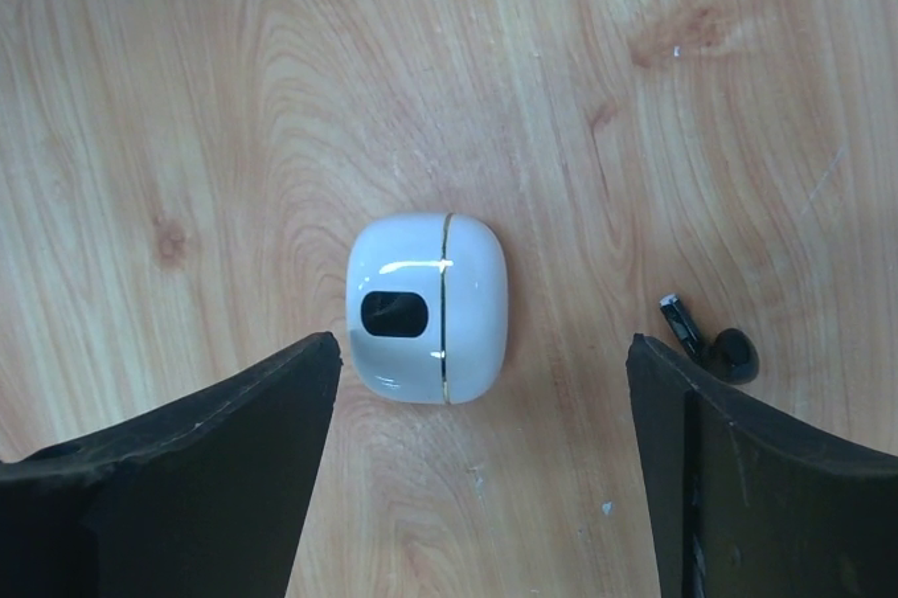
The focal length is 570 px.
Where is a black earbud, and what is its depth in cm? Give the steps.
Pixel: (724, 356)
Edges: (665, 319), (758, 370)
Apparent size = √((758 − 665)² + (370 − 319)²) = 106 px
Real size ≈ 2.8 cm
Depth = focal length × real size / apparent size = 570 × 2.8 / 106 = 15.1 cm
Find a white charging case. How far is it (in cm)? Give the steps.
Pixel: (427, 271)
Edges: (426, 213), (426, 402)
Apparent size = 402 − 213 = 189 px
Real size ≈ 5.2 cm
Depth = focal length × real size / apparent size = 570 × 5.2 / 189 = 15.7 cm
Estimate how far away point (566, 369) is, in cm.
17.1
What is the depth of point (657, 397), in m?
0.118
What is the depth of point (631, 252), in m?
0.164
